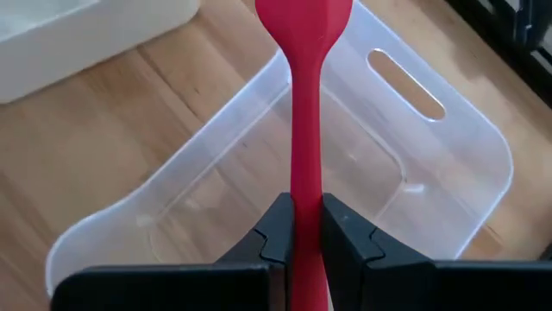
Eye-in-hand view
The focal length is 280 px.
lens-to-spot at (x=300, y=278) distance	9.2 cm.
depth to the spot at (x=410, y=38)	24.0 cm.
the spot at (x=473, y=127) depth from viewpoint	23.4 cm.
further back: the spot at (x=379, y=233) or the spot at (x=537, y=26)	The spot at (x=537, y=26).
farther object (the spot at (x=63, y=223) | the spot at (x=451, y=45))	The spot at (x=451, y=45).
